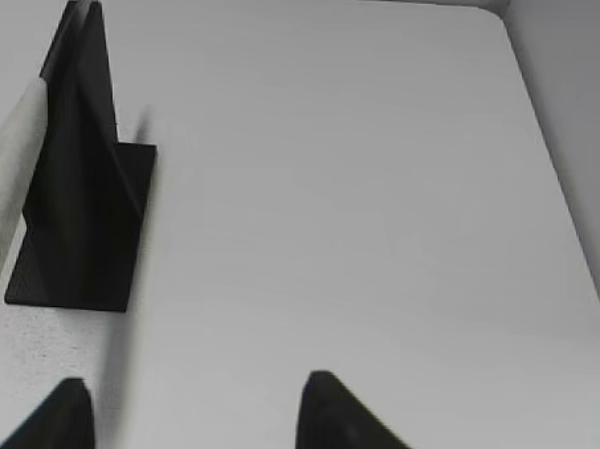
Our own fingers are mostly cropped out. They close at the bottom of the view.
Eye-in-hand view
Work out how far the black stand @ (86, 200) is from the camera's viewpoint. -> It's roughly 15.9 inches from the lens.
hmm, the black stand @ (86, 200)... left of my hand or right? -> Left, judging by the image.
